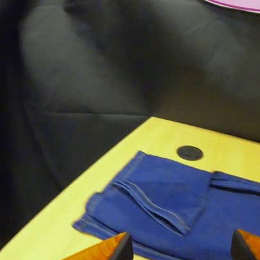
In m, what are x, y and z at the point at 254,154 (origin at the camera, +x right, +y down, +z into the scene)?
(0.267, 0.057, 0.380)

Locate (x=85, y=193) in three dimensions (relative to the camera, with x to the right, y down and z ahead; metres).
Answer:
(-0.071, 0.103, 0.287)

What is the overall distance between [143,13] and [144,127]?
1.047 feet

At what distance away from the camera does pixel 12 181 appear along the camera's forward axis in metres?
0.550

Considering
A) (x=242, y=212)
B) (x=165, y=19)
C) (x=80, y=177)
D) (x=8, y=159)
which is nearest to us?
(x=242, y=212)

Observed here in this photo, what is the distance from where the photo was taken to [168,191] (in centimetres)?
25.5

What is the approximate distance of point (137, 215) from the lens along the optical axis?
0.736 feet

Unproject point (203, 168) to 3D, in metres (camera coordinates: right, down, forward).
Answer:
(0.133, 0.079, 0.349)

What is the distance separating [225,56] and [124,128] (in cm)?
32.3

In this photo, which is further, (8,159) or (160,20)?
(8,159)

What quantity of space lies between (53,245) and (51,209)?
0.066 m

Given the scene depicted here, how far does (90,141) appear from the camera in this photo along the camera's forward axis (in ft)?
1.934

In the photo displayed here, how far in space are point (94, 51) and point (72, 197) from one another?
1.324ft

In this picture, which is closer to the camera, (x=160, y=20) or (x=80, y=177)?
(x=80, y=177)

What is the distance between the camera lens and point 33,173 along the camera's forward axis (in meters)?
0.612

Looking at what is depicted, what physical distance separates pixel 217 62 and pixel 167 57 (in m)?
0.113

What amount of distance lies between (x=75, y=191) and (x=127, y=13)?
44.9cm

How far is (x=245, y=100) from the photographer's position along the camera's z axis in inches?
15.48

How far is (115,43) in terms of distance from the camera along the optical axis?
1.555ft

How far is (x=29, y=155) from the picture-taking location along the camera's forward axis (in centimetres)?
60.4

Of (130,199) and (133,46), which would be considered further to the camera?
(133,46)

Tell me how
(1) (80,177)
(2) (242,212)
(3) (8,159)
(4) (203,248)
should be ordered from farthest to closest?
1. (3) (8,159)
2. (1) (80,177)
3. (2) (242,212)
4. (4) (203,248)

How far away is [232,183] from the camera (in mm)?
266
